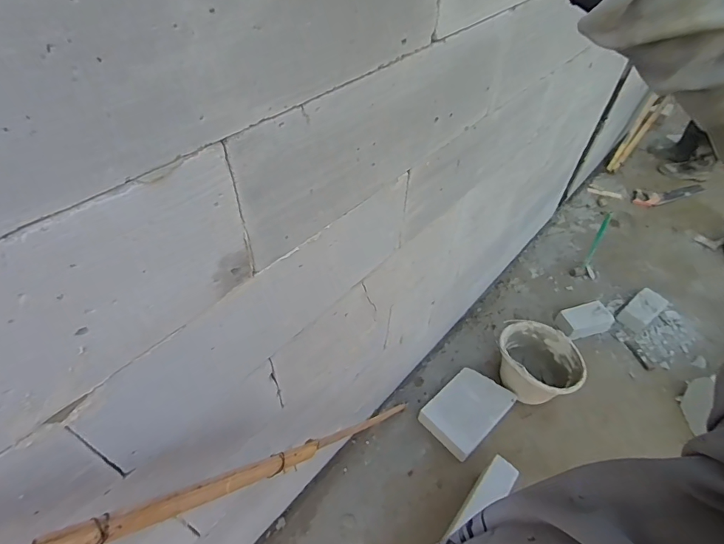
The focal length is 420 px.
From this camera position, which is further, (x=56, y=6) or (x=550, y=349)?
(x=550, y=349)

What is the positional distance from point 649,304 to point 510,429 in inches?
34.56

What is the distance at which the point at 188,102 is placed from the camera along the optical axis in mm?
365

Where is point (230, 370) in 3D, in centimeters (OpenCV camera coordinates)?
(-20.0, 15.1, 64.3)

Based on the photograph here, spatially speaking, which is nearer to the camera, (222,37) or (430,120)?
(222,37)

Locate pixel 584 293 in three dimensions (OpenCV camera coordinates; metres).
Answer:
(1.032, 0.098, 1.957)

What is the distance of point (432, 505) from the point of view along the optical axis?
1326 millimetres

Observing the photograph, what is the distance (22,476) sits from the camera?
0.439 m

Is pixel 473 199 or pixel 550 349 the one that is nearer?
pixel 473 199

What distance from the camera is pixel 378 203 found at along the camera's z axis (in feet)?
2.347

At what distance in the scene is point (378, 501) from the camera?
4.371ft

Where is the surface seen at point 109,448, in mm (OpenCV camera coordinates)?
(-315, 220, 524)

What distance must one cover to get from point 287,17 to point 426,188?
49.1 centimetres

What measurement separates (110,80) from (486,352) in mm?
1595

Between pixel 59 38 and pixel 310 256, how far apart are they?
0.406 meters

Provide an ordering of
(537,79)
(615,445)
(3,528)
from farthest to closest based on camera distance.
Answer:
(615,445) → (537,79) → (3,528)

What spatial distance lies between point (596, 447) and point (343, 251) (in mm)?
1337

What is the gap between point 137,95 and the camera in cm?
33.1

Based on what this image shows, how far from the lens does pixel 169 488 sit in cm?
65.8

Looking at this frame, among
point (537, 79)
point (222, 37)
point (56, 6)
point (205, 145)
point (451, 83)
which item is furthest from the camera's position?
point (537, 79)

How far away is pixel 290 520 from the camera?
1295mm

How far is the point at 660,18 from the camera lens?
0.724 ft

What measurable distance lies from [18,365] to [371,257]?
0.553 meters
